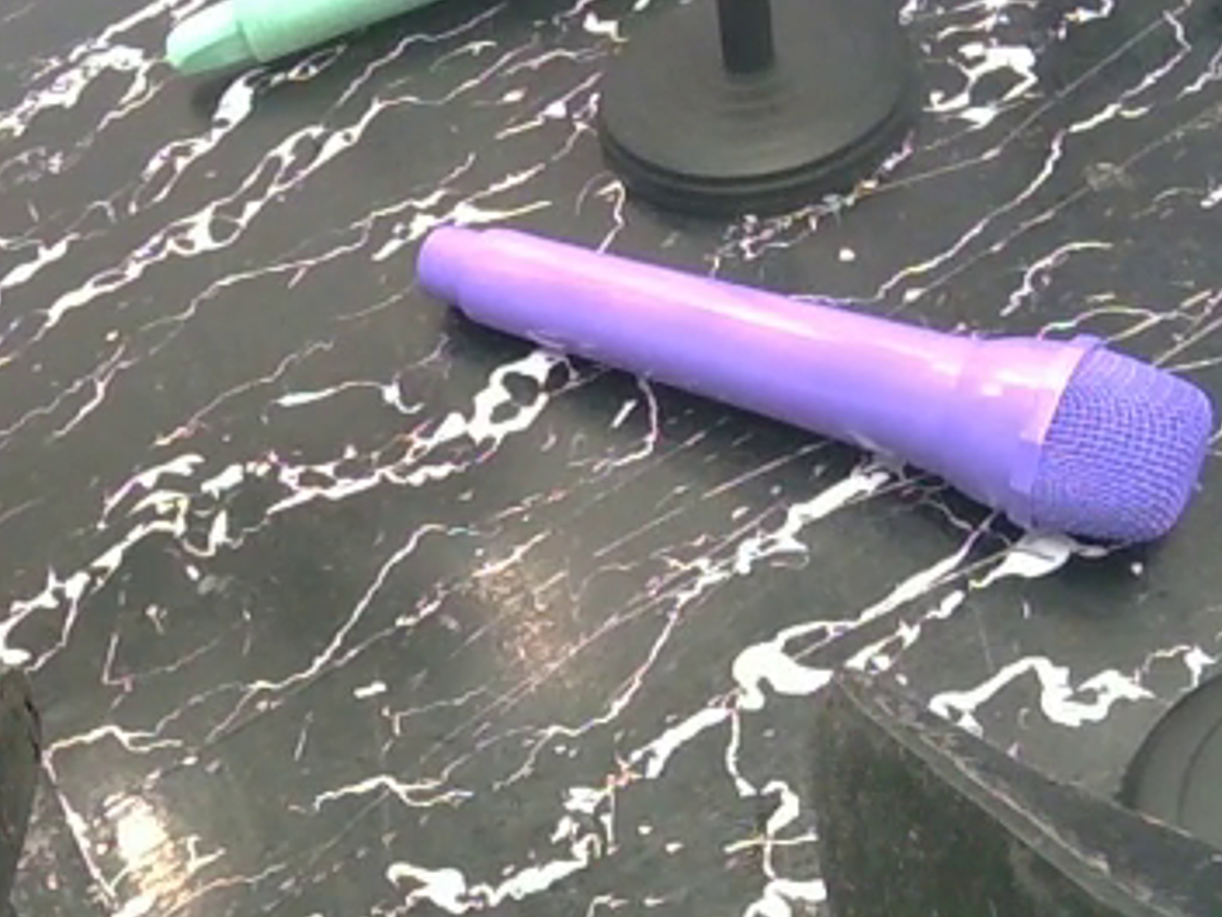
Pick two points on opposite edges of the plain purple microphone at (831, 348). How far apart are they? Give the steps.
True size: about 20.9 cm
Edge pixels: (513, 230), (1197, 484)
Size in pixels = sqrt((1197 - 513)^2 + (484 - 230)^2) = 730 px
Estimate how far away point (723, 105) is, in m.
0.459
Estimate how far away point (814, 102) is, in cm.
45.2
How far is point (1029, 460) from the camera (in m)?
0.323
